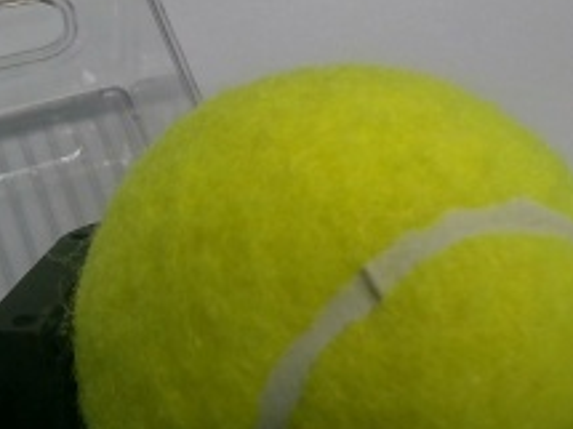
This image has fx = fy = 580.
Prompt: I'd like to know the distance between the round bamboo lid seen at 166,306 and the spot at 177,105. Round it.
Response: No round bamboo lid in view, so I can't say.

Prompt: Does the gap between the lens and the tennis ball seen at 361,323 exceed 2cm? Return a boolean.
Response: true

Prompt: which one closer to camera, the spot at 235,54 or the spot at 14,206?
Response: The spot at 14,206 sits closer.

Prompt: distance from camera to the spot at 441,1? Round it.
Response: I'd say 31cm.

